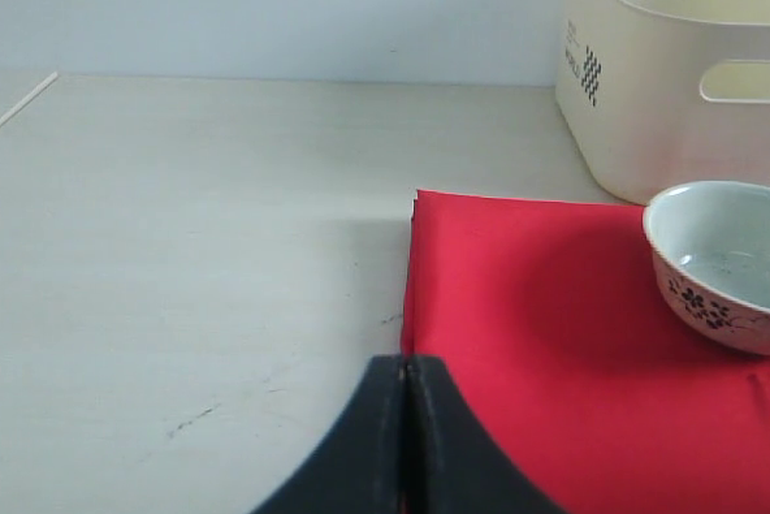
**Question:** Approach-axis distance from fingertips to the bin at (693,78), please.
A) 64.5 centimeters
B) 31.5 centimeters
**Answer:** B) 31.5 centimeters

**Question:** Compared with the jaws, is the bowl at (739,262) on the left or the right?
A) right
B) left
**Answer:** A) right

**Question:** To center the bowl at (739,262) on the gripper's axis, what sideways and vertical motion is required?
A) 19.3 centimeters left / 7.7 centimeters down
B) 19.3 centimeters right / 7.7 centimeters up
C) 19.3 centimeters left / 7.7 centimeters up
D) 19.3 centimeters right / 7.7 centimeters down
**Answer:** D) 19.3 centimeters right / 7.7 centimeters down

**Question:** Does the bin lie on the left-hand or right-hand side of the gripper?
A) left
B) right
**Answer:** B) right

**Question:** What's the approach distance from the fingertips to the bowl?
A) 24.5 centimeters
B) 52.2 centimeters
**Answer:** A) 24.5 centimeters

